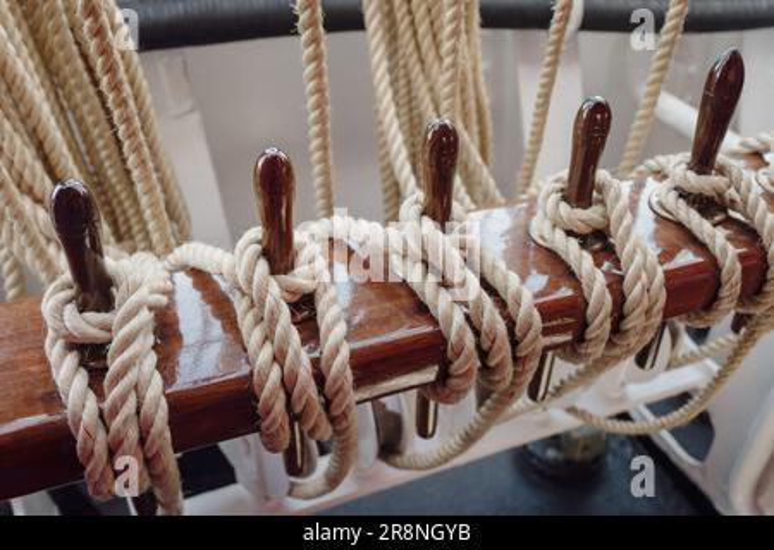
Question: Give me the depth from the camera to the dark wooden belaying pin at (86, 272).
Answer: 39.7 in

